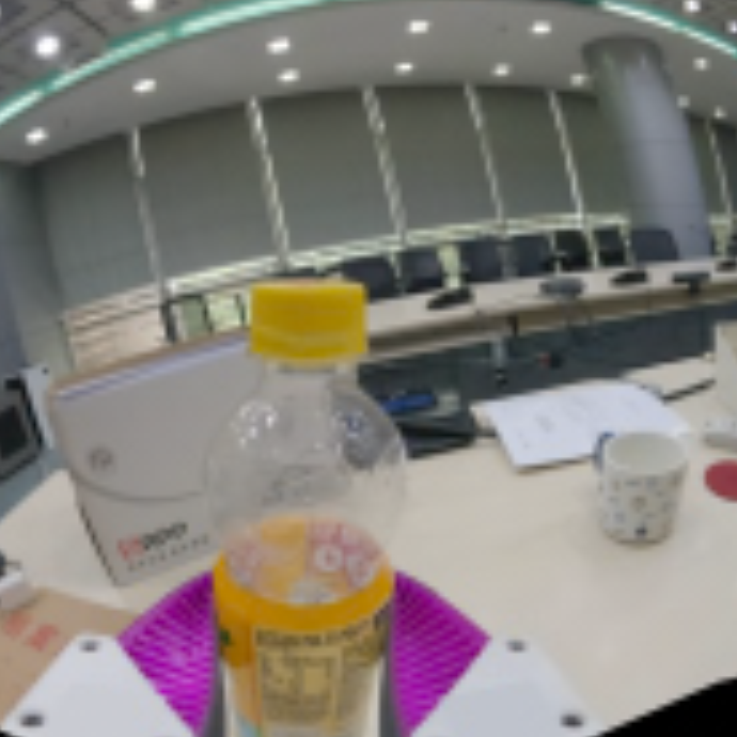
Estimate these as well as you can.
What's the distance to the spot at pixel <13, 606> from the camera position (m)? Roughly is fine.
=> 0.4 metres
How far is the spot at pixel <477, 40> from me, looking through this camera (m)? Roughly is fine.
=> 3.6 metres
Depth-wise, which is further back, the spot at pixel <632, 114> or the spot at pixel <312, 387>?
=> The spot at pixel <632, 114>
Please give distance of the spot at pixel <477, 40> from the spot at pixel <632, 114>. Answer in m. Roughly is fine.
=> 1.7 metres
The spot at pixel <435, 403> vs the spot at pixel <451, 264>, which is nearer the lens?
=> The spot at pixel <435, 403>
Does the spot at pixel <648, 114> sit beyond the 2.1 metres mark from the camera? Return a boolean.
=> True
